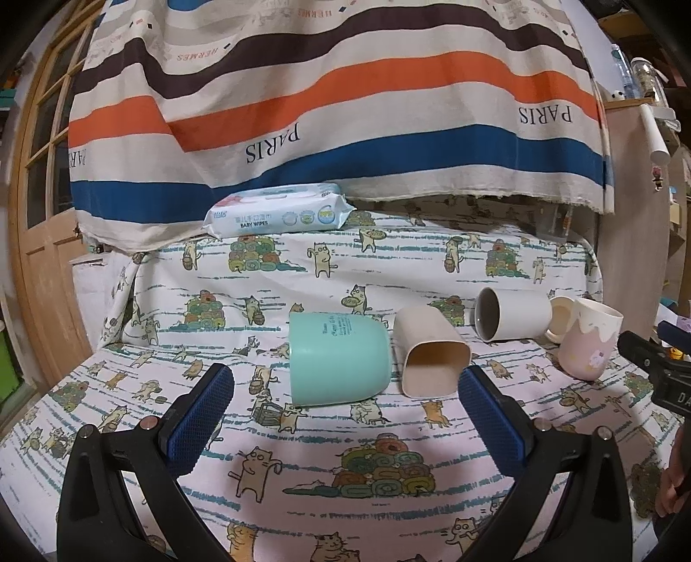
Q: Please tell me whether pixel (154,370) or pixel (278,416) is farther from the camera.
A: pixel (154,370)
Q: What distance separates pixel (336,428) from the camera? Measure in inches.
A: 8.4 inches
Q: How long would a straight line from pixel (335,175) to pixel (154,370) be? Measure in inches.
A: 16.0 inches
